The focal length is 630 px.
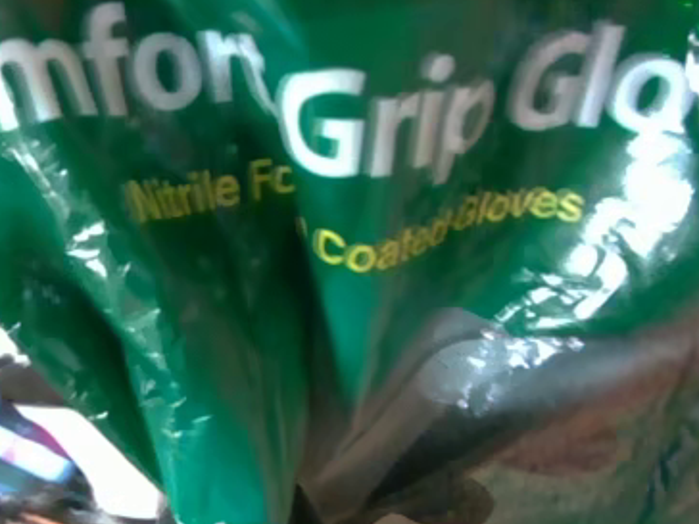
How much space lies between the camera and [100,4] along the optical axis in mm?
70

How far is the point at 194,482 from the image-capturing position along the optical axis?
0.238ft

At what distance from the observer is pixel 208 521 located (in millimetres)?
72

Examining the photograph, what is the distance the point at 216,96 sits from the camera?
76 mm

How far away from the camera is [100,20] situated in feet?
0.231

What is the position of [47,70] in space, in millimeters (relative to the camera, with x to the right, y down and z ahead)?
(-36, -23, 69)

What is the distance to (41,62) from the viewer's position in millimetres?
69

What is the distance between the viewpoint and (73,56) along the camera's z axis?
7.0 cm

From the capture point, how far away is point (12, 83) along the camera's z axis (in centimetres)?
6.8

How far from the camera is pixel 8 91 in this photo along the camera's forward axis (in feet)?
0.225
